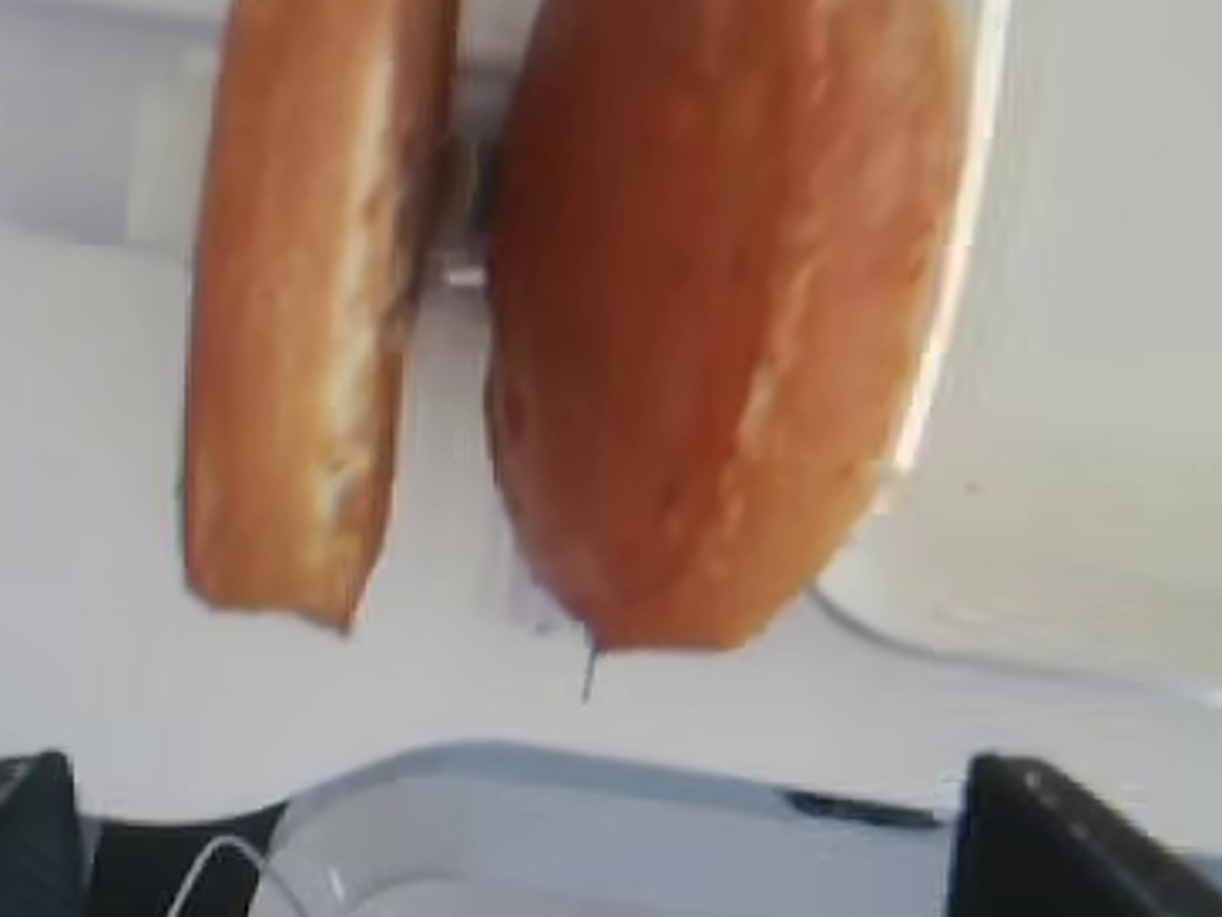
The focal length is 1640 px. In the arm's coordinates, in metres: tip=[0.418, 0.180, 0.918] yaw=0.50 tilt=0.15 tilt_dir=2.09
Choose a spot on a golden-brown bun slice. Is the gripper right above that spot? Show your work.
Golden-brown bun slice: at (344, 18)
Where the gripper would land: (510, 496)
Error right in the picture ≈ -0.016 m
Error up in the picture ≈ 0.058 m
Picture right, in the arm's axes = (cos(yaw), sin(yaw)) = (cos(0.50), sin(0.50)) = (0.878, 0.479)
Picture up, in the arm's axes = (-sin(yaw), cos(yaw)) = (-0.479, 0.878)
Move = error right × picture right + error up × picture up = -0.016 × (0.878, 0.479) + 0.058 × (-0.479, 0.878) = (-0.042, 0.043) m
Goal = tip + move = (0.418, 0.180) + (-0.042, 0.043) = (0.376, 0.223) m
Length of the move = √((-0.042)² + 0.043²) = 0.060 m
Lined up (within 0.02 m)? 0.060 ≥ 0.02, so no
